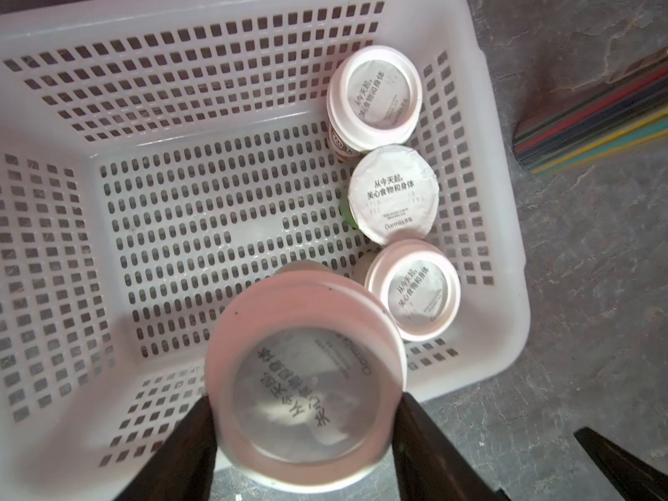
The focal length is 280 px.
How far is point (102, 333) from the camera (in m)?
0.236
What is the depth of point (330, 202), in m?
0.278
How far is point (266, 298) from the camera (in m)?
0.087
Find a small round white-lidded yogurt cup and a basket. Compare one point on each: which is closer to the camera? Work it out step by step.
Small round white-lidded yogurt cup: at (375, 84), depth ≈ 21.3 cm
Basket: at (125, 173), depth ≈ 25.8 cm
Depths: 21.3 < 25.8
Answer: small round white-lidded yogurt cup
